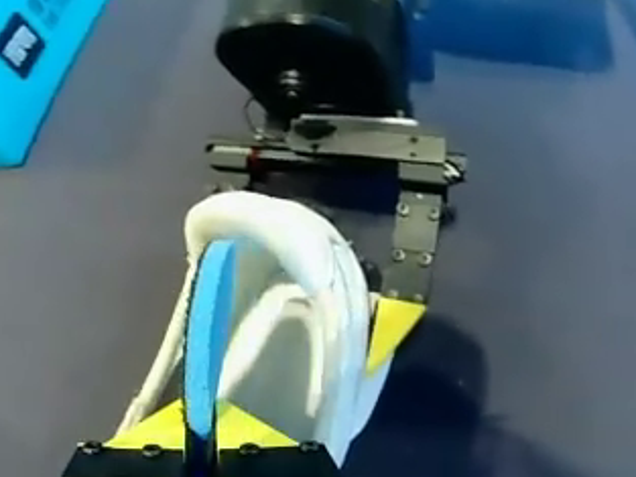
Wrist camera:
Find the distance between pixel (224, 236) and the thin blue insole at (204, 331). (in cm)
About 4.0cm
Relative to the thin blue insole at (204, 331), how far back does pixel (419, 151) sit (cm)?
About 8.3cm
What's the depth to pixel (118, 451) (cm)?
About 7.8cm
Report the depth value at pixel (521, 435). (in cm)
About 19.6cm
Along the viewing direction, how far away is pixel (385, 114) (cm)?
About 19.1cm
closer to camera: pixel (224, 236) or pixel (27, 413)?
Pixel (224, 236)
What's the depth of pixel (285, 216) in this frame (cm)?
About 13.0cm
